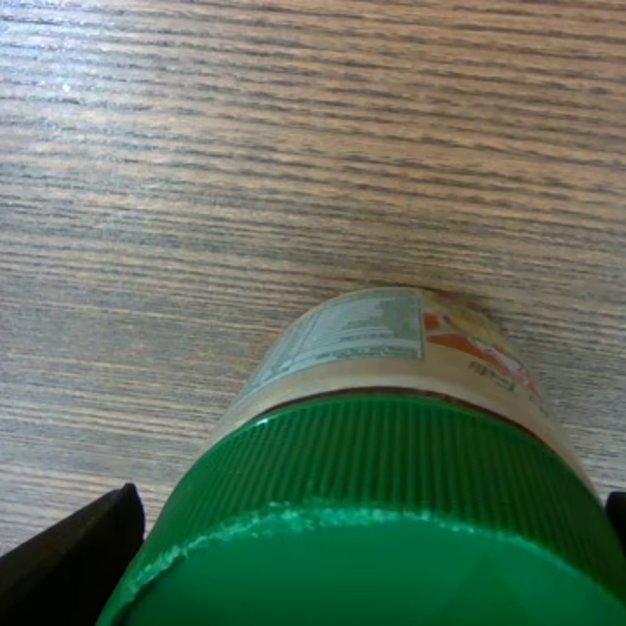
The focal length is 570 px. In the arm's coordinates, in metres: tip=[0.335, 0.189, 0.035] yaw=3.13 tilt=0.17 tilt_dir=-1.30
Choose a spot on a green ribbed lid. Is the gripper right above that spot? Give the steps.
Green ribbed lid: at (381, 510)
Where the gripper would land: (379, 405)
Error right in the picture ≈ 0.003 m
Error up in the picture ≈ 0.024 m, ignoring height (the point only appears below the landing spot because of the viewpoint)
Picture right, in the arm's axes = (cos(yaw), sin(yaw)) = (cos(3.13), sin(3.13)) = (-1.000, 0.012)
Picture up, in the arm's axes = (-sin(yaw), cos(yaw)) = (-0.012, -1.000)
Move = error right * picture right + error up * picture up = 0.003 * (-1.000, 0.012) + 0.024 * (-0.012, -1.000) = (-0.003, -0.024) m
Goal = tip + move = (0.335, 0.189) + (-0.003, -0.024) = (0.332, 0.165) m
Length of the move = sqrt((-0.003)^2 + (-0.024)^2) = 0.024 m
Lined up (within 0.02 m)? 0.024 >= 0.02, so no
